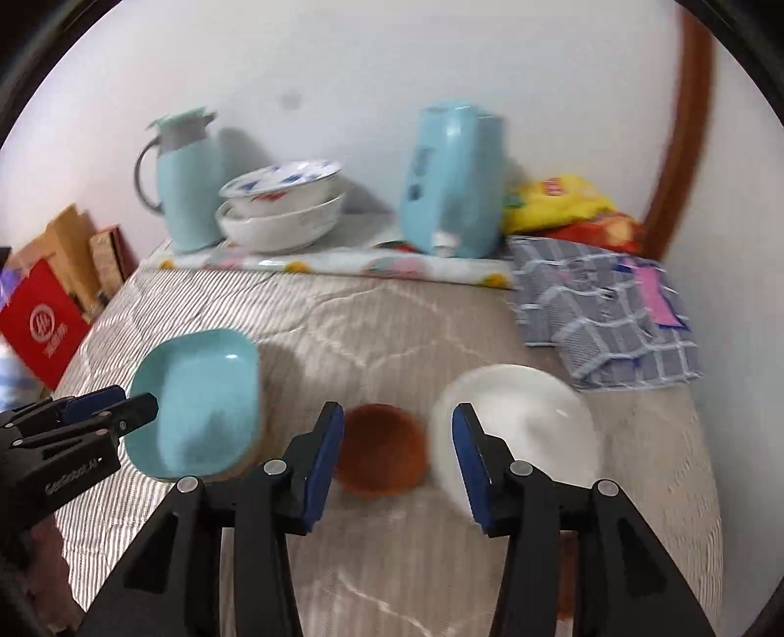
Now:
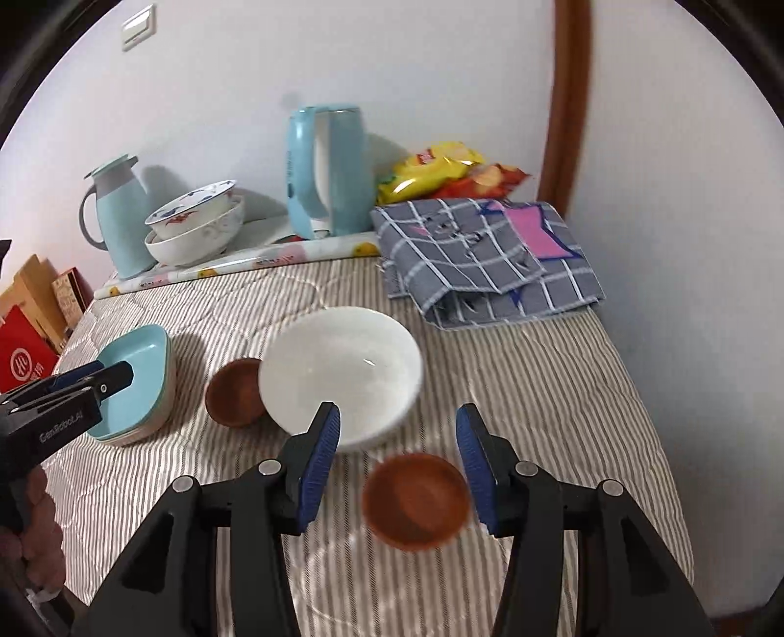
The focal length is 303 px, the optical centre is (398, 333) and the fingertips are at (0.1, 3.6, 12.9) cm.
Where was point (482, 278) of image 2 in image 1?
[614, 339]
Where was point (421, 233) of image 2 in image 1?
[565, 281]
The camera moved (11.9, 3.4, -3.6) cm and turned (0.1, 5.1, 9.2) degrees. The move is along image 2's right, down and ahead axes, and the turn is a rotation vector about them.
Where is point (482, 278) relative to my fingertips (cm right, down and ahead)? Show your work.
Same point in image 1: (614, 339)
Lens distortion: too large to triangulate
Depth by eye: about 32.8 cm
Right of the camera: about 9.6 cm
Down from the camera: about -6.3 cm
From the fingertips = (right, down, depth) - fingertips = (9.6, -6.3, 32.8) - (0.1, 3.6, 12.9) = (9.5, -9.9, 19.9) cm
Would closing now pinch that exact spot? no
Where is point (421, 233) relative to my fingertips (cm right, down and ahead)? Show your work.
Same point in image 1: (565, 281)
Lens distortion: too large to triangulate
Depth by eye: about 34.6 cm
Right of the camera: about 2.7 cm
Down from the camera: about -11.9 cm
From the fingertips = (right, down, depth) - fingertips = (2.7, -11.9, 34.6) - (0.1, 3.6, 12.9) = (2.6, -15.5, 21.7) cm
Would closing now pinch that exact spot? no
